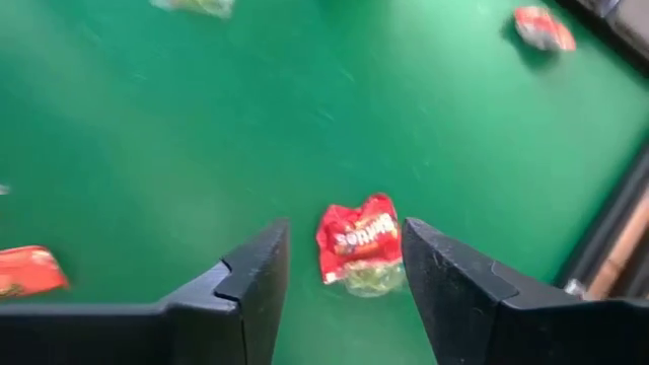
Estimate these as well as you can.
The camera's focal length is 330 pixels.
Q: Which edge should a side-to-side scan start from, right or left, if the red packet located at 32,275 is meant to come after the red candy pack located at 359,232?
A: right
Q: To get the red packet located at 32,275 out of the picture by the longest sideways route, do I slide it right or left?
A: right
